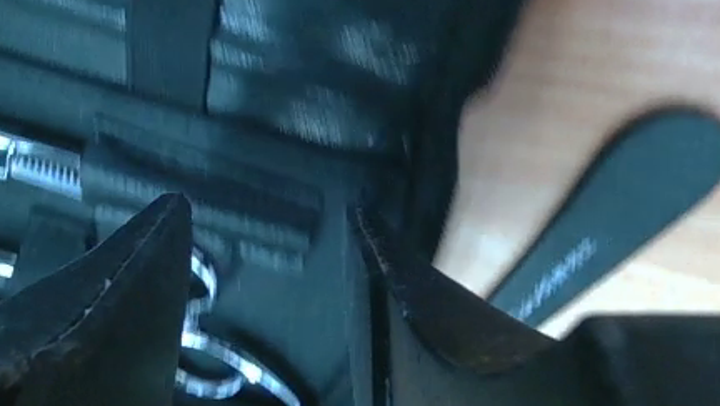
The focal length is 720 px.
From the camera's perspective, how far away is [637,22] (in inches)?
4.90

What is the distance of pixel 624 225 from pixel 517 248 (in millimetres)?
22

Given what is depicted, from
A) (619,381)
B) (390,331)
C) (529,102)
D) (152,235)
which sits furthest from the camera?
(529,102)

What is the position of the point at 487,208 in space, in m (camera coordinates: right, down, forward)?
(0.027, 0.001, 0.156)

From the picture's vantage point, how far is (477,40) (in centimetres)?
13.1

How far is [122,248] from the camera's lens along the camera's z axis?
0.111 meters

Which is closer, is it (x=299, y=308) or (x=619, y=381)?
(x=619, y=381)

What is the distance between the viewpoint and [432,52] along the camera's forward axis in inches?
5.17

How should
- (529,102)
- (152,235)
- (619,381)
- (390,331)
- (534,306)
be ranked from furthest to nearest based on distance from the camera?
1. (534,306)
2. (529,102)
3. (152,235)
4. (390,331)
5. (619,381)

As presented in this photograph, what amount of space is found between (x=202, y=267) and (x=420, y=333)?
98 mm

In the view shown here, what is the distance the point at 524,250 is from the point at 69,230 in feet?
0.353

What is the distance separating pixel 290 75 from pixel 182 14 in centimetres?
2.4

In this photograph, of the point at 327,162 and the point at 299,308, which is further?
the point at 299,308

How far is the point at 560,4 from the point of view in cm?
12.5

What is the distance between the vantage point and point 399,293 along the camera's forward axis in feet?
0.311

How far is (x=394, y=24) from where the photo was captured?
128 mm

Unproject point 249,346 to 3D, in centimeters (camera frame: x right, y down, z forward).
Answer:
(-2.9, 3.7, 18.8)

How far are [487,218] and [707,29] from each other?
0.187 ft

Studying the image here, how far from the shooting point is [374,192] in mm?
153

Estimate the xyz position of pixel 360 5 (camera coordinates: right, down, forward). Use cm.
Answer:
(0.0, -3.5, 12.6)

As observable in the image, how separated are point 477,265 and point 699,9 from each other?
0.235 ft

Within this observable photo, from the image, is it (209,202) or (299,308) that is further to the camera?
(299,308)

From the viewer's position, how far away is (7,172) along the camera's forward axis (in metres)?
0.164
